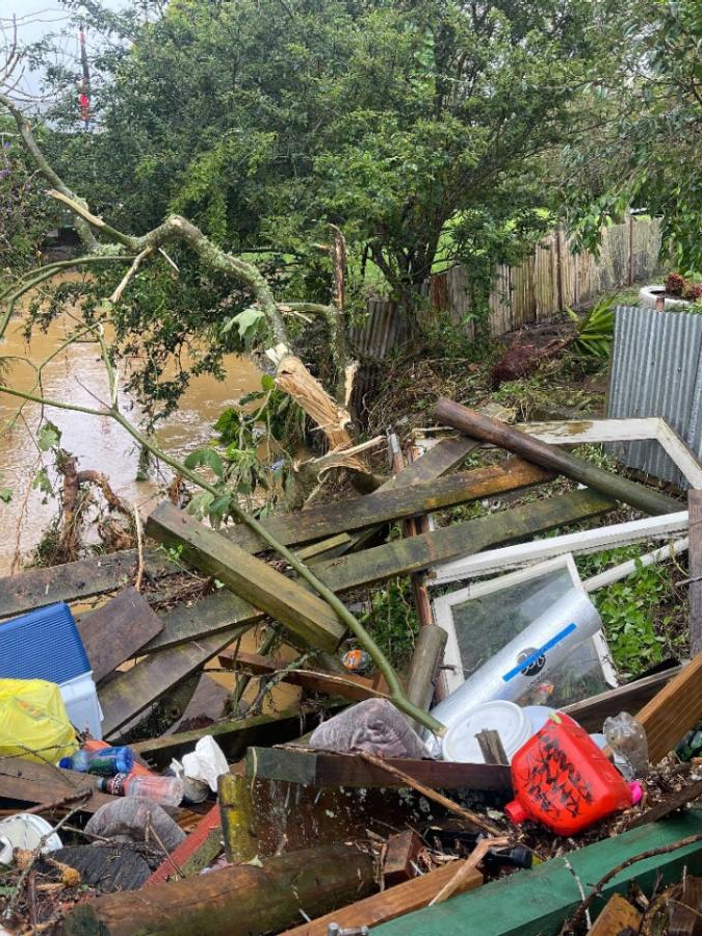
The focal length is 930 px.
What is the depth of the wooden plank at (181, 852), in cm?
302.0
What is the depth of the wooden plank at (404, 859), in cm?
252.9
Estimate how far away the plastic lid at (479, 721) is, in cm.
364.5
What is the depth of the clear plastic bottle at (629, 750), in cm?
287.5
